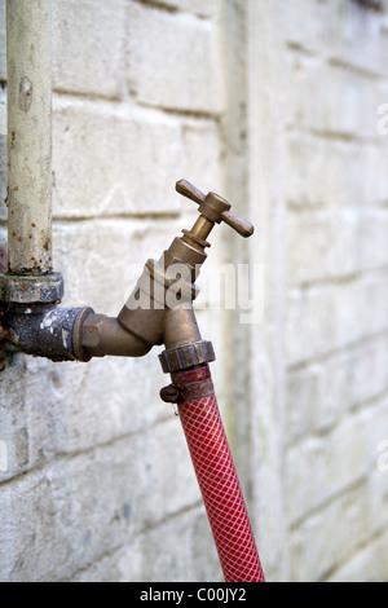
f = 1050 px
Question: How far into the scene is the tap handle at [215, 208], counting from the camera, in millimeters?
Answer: About 596 mm.

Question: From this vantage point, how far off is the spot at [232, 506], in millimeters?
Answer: About 594 mm.

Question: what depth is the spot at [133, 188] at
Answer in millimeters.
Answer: About 731 mm.

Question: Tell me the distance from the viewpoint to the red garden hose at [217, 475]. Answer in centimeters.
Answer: About 58.9 cm.

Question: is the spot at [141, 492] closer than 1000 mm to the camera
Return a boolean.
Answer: True

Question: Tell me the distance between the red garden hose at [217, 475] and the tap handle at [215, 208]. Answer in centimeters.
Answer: About 15.0 cm.

